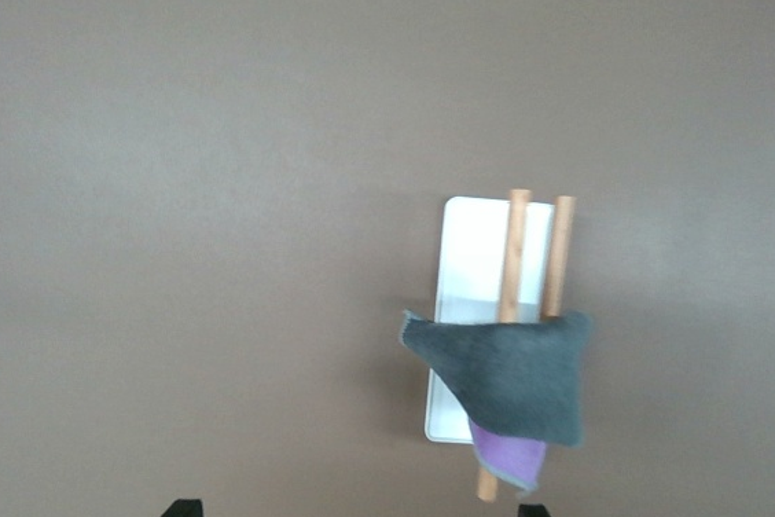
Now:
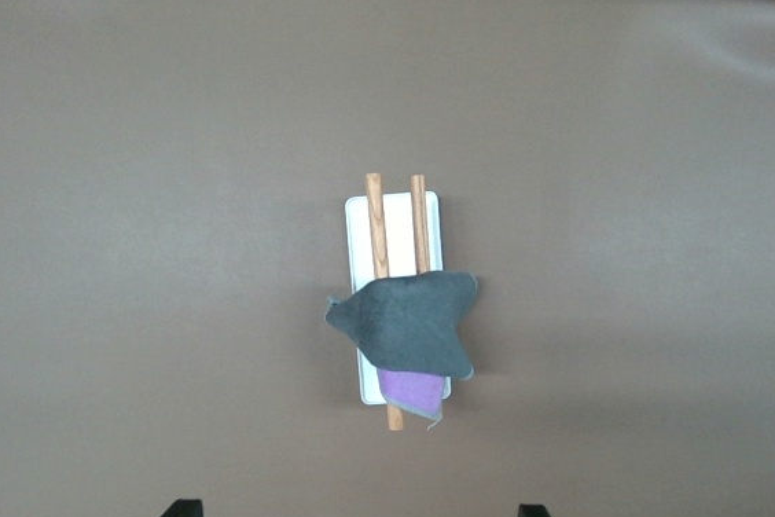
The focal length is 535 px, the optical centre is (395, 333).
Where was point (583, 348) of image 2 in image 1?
[681, 408]
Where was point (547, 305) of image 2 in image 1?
[653, 356]
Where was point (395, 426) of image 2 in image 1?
[486, 496]
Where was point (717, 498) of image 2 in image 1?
out of view
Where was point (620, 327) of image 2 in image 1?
[726, 391]
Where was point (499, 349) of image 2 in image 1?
[589, 397]
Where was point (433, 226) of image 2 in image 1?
[545, 246]
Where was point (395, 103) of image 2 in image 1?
[526, 86]
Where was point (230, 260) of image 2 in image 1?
[293, 248]
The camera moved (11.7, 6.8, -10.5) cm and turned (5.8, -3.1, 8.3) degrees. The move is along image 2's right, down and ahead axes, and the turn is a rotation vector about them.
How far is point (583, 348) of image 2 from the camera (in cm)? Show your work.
Same point in image 1: (681, 408)
Lens distortion: small
Corrected for the turn = (681, 408) rotated by (-5.8, 3.1, -8.3) degrees = (737, 421)
Disparity in x = 737 - 583 = 154 px
Pixels from centre = 737 - 395 = 342 px
Depth = (focal length * move right - pixels from centre * move ahead) / disparity = (535 * 11.7 - 342 * (-10.5)) / 154 = (6259.5 - (-3591)) / 154 = 9850.5 / 154 = 64.0 cm
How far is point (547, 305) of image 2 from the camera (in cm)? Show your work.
Same point in image 1: (653, 356)
Lens distortion: small
Corrected for the turn = (653, 356) rotated by (-5.8, 3.1, -8.3) degrees = (696, 371)
Disparity in x = 696 - 547 = 149 px
Pixels from centre = 696 - 395 = 301 px
Depth = (focal length * move right - pixels from centre * move ahead) / disparity = (535 * 11.7 - 301 * (-10.5)) / 149 = (6259.5 - (-3160.5)) / 149 = 9420 / 149 = 63.2 cm
